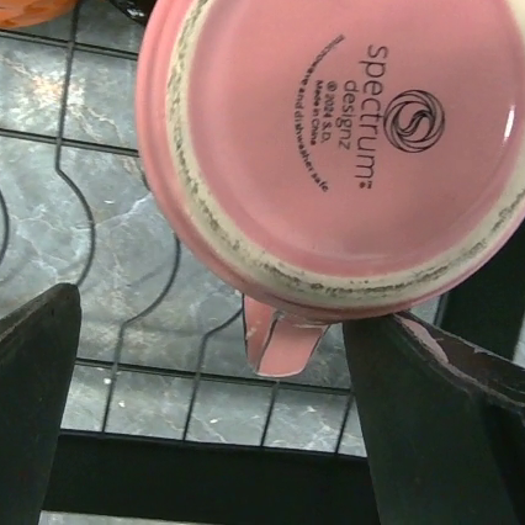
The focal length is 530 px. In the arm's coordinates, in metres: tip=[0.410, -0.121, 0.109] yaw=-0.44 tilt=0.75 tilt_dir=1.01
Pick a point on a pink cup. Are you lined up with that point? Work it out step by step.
Pink cup: at (349, 74)
Where the gripper would land if lowered straight down: (184, 243)
Error right in the image ~ 0.020 m
Error up in the image ~ 0.052 m
Image right, in the arm's axes = (cos(yaw), sin(yaw)) = (cos(-0.44), sin(-0.44)) = (0.905, -0.426)
Image up, in the arm's axes = (-sin(yaw), cos(yaw)) = (0.426, 0.905)
Move = error right * image right + error up * image up = 0.020 * (0.905, -0.426) + 0.052 * (0.426, 0.905) = (0.040, 0.039) m
Goal = tip + move = (0.410, -0.121) + (0.040, 0.039) = (0.450, -0.082) m
Distance to move = sqrt(0.040**2 + 0.039**2) = 0.056 m
Lined up (within 0.02 m)? 0.056 >= 0.02, so no
